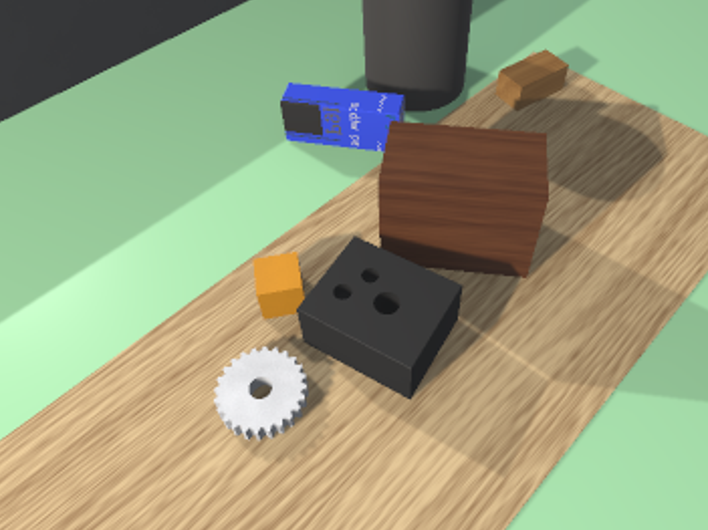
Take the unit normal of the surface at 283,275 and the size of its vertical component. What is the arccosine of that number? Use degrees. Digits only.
0

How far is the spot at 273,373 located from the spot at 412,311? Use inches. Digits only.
3.5

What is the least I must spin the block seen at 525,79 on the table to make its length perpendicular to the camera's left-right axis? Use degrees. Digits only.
62

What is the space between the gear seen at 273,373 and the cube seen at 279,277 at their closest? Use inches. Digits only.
1.0

